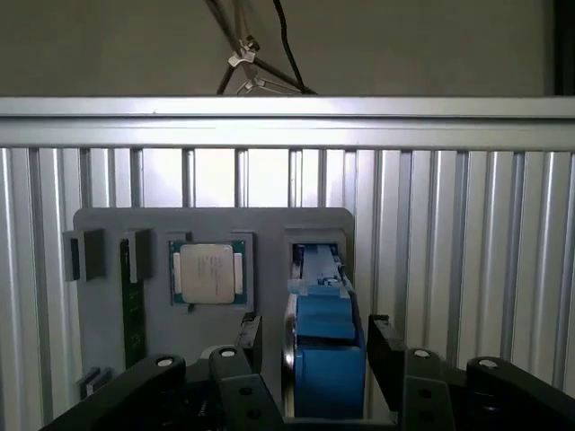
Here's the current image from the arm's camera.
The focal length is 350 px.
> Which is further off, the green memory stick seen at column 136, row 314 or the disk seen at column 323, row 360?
the green memory stick
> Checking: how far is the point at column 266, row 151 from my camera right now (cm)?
25.7 cm
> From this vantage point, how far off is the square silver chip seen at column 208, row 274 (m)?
0.244 m
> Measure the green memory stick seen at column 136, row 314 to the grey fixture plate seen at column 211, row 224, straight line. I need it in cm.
8.5 cm
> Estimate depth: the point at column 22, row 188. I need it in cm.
26.7 cm
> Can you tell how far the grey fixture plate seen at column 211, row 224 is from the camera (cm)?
25.4 cm
